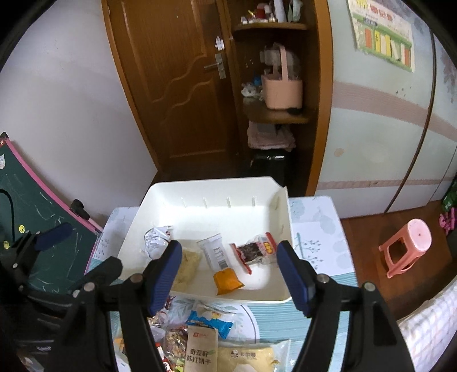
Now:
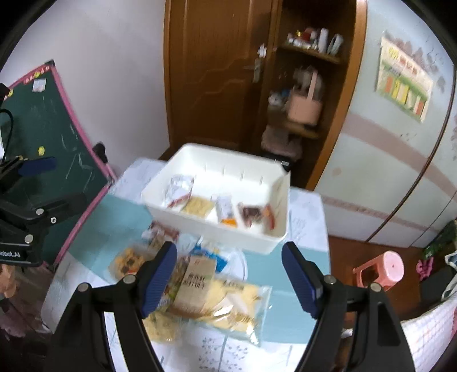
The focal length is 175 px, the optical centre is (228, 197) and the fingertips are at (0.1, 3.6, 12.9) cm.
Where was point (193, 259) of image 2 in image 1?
[191, 331]
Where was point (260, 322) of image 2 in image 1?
out of view
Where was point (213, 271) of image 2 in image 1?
[216, 343]
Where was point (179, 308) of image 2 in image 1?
out of view
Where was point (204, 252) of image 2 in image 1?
[201, 320]
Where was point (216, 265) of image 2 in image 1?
[218, 334]
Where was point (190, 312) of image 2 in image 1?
out of view
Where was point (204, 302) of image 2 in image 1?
out of view
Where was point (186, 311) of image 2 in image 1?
out of view
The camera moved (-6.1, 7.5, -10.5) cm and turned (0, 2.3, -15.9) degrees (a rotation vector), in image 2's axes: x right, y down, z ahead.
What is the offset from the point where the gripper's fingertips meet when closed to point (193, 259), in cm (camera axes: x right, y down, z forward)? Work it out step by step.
In image 1: (191, 331)
Lens distortion: too large to triangulate
Estimated depth ≈ 32.8 cm
Right of the camera ≈ -7.1 cm
Down from the camera ≈ 12.4 cm
Offset = (right, down, depth) − fingertips = (-7.1, 12.4, 32.8) − (0.1, 3.6, 12.9) = (-7.2, 8.8, 19.9) cm
Would closing now pinch that exact spot? no
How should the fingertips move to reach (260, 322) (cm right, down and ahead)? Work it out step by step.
In image 1: out of view, so can't triangulate
Estimated depth ≈ 24.0 cm
Right of the camera ≈ 5.4 cm
Down from the camera ≈ 21.5 cm
Offset = (right, down, depth) − fingertips = (5.4, 21.5, 24.0) − (0.1, 3.6, 12.9) = (5.3, 17.9, 11.1) cm
Would closing now pinch that exact spot? no
